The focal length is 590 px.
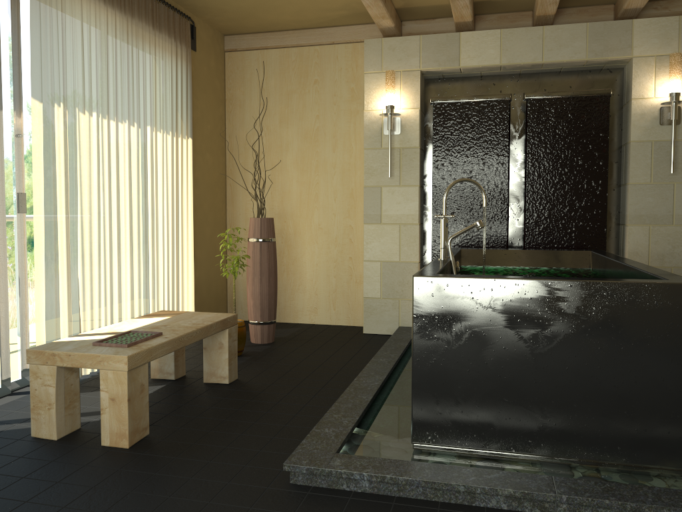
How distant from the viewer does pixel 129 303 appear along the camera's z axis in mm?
4062

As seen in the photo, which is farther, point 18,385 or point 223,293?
point 223,293

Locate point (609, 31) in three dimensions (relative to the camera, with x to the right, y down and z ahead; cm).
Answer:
(198, -160, 437)

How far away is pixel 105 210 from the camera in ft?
12.4

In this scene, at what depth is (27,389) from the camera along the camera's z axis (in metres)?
3.39

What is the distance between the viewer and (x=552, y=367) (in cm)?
231

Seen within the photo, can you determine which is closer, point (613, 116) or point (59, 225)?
point (59, 225)

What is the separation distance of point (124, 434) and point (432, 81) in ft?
12.2

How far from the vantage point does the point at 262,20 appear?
506cm

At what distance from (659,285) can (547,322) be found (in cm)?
42

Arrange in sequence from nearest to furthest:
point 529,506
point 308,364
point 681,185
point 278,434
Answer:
point 529,506
point 278,434
point 308,364
point 681,185

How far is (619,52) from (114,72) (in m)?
3.58

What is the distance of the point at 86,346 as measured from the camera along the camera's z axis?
106 inches

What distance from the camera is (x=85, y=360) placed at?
2.55 metres

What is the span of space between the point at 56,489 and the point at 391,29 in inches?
159

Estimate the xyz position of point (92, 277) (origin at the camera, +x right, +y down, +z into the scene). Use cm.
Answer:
(-154, 19, 366)

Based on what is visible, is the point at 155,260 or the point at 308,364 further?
the point at 155,260

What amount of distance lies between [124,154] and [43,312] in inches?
48.1

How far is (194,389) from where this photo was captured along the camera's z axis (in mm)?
3378

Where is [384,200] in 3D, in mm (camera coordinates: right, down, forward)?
(359, -383, 4855)

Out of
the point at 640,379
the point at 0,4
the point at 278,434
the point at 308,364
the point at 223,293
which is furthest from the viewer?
the point at 223,293

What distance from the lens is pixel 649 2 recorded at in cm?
458

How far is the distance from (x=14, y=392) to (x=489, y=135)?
145 inches
